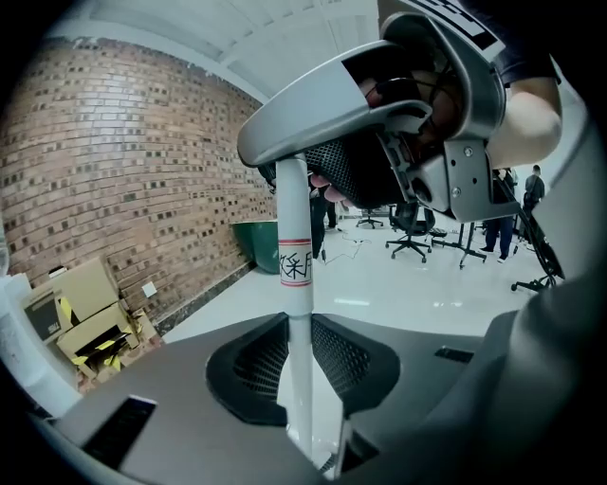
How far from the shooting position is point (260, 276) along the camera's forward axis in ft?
5.329

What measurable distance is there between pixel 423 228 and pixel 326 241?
1540mm

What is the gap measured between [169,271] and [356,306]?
1501 millimetres

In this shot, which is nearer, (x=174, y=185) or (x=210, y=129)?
(x=174, y=185)

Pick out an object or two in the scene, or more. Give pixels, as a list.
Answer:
- white handle [293, 208]

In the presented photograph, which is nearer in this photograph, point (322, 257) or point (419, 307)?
point (419, 307)

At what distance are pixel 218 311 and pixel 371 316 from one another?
1237mm

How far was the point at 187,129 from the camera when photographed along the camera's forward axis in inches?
36.31

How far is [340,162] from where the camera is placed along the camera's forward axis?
117mm

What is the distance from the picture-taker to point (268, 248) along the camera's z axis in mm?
1400

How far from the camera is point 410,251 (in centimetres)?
168.1

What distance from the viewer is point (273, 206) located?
7.534 ft

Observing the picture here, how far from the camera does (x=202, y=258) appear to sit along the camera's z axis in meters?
1.194

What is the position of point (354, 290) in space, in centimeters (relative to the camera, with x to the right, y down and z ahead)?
(51.2, 48.8, 117.7)

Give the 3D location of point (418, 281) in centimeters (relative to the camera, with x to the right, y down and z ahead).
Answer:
(115.0, 43.5, 107.3)

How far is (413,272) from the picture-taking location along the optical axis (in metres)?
1.230

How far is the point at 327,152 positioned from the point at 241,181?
1.777m

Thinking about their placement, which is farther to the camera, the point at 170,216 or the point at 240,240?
the point at 240,240
